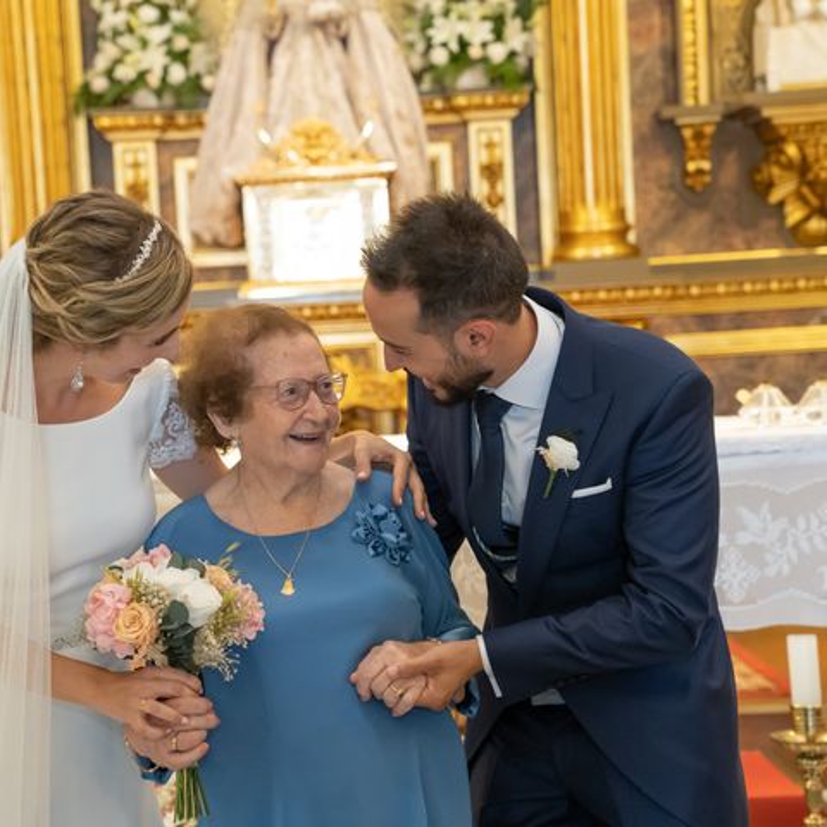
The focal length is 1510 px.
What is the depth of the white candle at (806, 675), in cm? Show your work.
Edges: (802, 633), (807, 708)
Actual span: about 18.6 cm
Span in pixels = sqrt((807 - 802)^2 + (708 - 633)^2) = 75 px
Depth = focal length * actual span / span in pixels = 1510 * 18.6 / 75 = 374.5 cm
